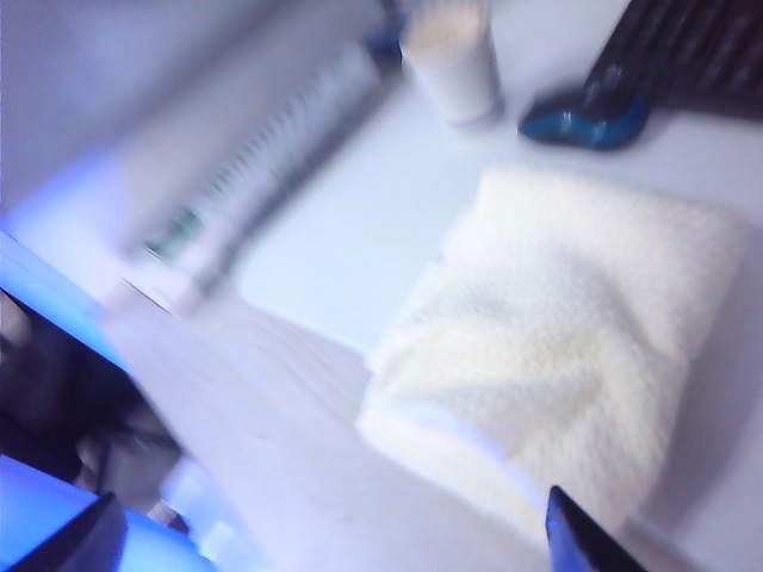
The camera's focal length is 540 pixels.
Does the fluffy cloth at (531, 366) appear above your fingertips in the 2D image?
yes

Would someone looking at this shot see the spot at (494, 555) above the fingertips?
no

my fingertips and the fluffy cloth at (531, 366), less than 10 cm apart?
no

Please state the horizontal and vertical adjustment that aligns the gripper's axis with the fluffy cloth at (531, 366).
right 7.5 cm, down 9.1 cm

